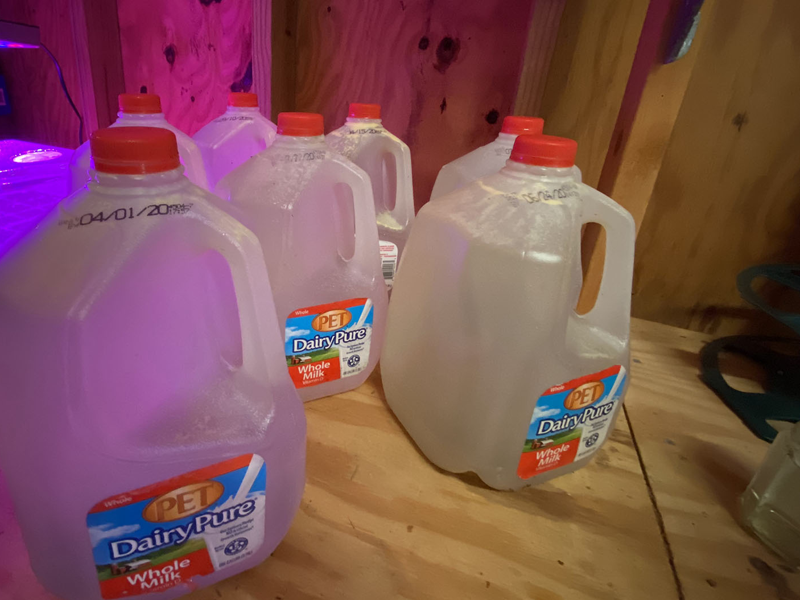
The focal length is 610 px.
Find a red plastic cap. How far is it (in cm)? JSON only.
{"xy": [134, 150], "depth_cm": 28.0}
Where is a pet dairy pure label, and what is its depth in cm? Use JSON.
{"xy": [179, 527], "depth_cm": 31.3}
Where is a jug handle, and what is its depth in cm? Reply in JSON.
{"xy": [248, 293], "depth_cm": 30.3}
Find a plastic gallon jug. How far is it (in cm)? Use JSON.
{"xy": [139, 386], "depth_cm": 31.5}
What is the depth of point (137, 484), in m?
0.298
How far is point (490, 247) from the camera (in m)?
0.371
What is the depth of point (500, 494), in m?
0.411
